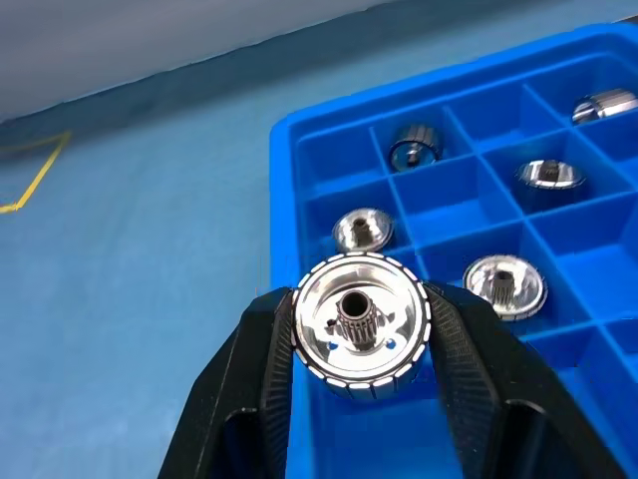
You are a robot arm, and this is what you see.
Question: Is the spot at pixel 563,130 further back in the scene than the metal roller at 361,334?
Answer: Yes.

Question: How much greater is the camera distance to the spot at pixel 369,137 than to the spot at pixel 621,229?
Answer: Approximately 68 mm.

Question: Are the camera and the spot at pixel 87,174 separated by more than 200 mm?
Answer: Yes.

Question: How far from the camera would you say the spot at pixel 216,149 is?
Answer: Approximately 351 mm.

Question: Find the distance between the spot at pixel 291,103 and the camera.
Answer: Approximately 375 mm.

